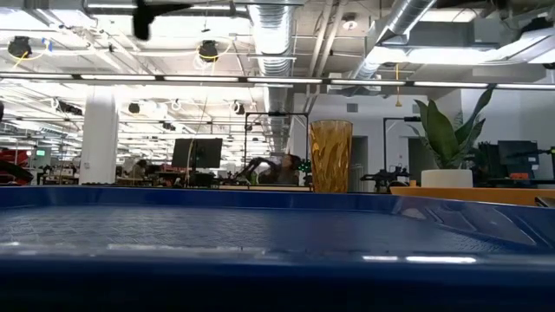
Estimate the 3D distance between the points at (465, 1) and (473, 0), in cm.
1.1
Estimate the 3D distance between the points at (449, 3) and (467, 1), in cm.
2.7
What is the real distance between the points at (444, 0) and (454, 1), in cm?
1.8
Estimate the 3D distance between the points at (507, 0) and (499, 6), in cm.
1.2
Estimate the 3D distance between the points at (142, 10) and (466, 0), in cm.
54.8
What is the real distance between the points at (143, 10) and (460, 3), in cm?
54.2
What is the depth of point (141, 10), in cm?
46.8
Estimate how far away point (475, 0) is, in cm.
48.3
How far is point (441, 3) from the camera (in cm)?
50.7
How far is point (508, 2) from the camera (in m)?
0.483
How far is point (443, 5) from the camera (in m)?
0.504
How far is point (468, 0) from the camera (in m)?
0.485
